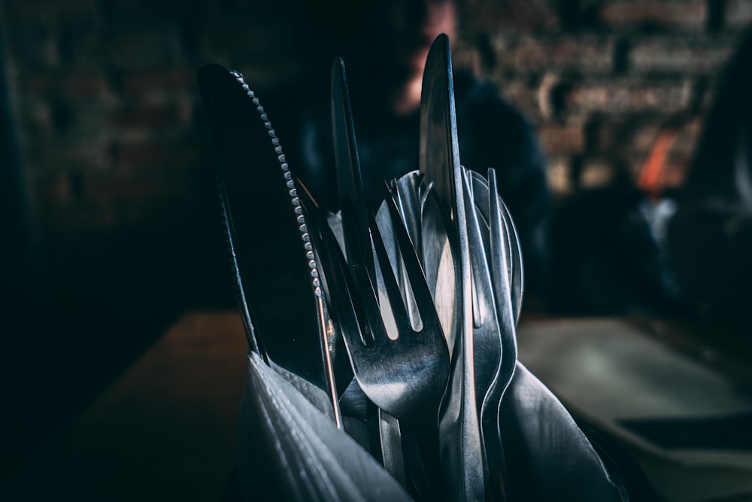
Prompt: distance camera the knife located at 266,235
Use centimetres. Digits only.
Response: 16.1

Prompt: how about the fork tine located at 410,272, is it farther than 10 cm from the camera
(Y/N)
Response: Y

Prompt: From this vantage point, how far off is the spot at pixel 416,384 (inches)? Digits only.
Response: 6.4

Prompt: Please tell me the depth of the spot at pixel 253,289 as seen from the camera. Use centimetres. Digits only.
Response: 16.0

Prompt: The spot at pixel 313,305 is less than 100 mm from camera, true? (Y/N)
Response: N

